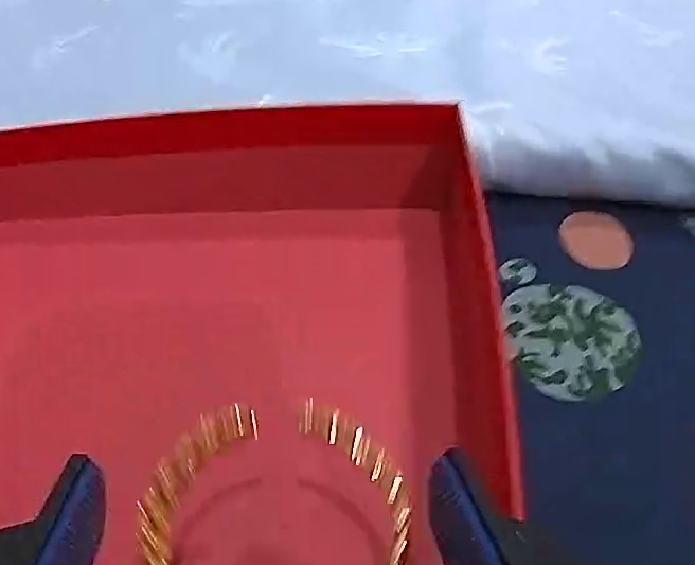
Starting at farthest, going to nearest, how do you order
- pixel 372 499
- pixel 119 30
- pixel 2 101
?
pixel 119 30 → pixel 2 101 → pixel 372 499

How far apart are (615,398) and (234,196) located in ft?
0.534

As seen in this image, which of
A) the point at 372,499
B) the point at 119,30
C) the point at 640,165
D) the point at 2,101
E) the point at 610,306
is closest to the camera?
the point at 372,499

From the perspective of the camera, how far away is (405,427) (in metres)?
0.194

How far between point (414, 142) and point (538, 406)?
106 millimetres

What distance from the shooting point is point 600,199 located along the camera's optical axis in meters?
0.267

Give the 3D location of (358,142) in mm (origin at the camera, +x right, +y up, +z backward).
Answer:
(5, 52, -244)

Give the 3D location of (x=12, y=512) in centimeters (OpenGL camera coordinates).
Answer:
(-10.1, -7.1, -17.3)

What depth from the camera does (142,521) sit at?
166 millimetres

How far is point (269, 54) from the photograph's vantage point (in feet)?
0.990

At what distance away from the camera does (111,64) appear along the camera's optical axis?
31.1cm

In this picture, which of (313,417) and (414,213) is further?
(414,213)

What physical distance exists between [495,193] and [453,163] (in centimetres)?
3.9

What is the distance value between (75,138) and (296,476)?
6.34 inches

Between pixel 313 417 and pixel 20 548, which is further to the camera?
pixel 313 417

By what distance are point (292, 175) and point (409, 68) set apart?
81 mm

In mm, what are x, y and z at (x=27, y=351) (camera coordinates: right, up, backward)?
(-116, -25, -219)

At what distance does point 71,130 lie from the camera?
9.55 inches

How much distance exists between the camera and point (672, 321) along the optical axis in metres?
0.220

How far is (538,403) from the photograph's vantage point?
198 millimetres

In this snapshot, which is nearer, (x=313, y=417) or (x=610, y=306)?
(x=313, y=417)

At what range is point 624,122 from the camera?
252 millimetres
